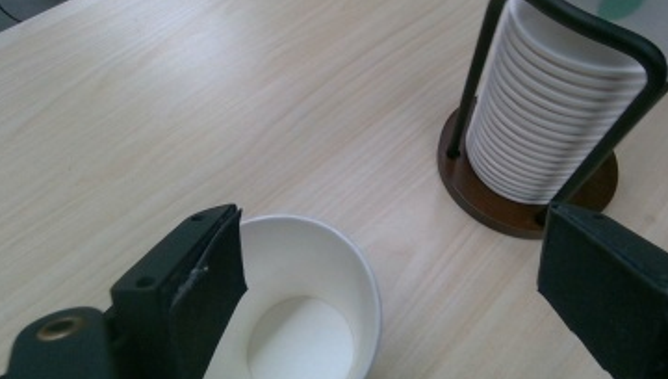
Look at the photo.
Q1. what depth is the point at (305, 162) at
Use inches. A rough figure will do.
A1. 10 inches

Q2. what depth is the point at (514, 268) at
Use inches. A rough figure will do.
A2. 9 inches

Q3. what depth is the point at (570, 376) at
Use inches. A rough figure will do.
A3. 7 inches

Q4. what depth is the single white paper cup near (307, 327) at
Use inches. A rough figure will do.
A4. 8 inches

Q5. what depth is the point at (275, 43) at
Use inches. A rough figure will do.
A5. 13 inches

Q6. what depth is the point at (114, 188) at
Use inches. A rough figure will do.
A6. 10 inches

